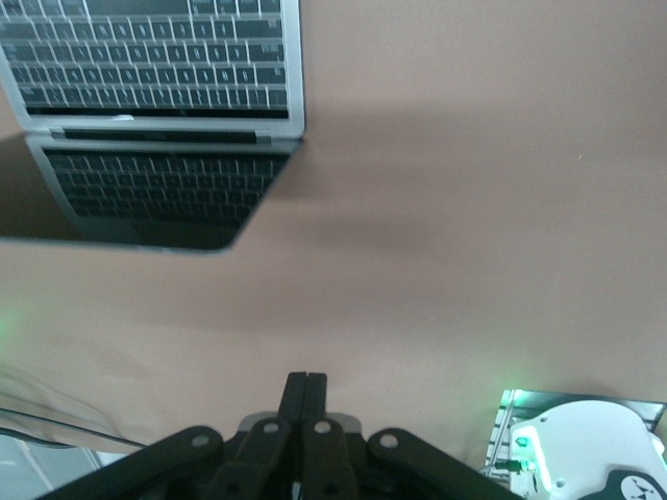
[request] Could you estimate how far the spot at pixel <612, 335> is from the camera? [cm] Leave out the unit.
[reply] 46
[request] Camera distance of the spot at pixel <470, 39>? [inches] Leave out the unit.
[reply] 13
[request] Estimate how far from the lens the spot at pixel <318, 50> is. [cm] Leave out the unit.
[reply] 35
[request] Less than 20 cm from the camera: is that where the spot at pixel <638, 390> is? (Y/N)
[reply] N
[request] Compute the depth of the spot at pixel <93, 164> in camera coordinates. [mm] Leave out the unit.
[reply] 356
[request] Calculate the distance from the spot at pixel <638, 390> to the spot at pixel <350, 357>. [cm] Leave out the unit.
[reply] 36
